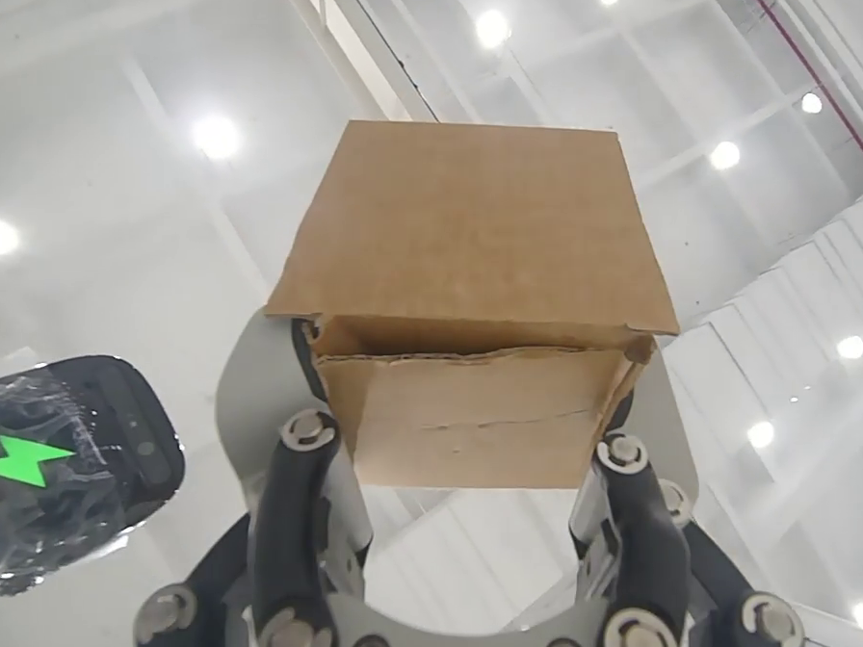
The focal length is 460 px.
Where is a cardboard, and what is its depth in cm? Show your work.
Location: (477, 277)
Endpoints: (270, 299), (673, 313)
Size in the image = √((673 - 270)² + (313 - 299)²) = 403 px
Real size ≈ 8.6 cm
Depth = focal length × real size / size in the image = 460 × 8.6 / 403 = 9.8 cm
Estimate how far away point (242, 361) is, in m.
0.096
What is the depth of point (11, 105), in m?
4.479
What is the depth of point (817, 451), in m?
6.220
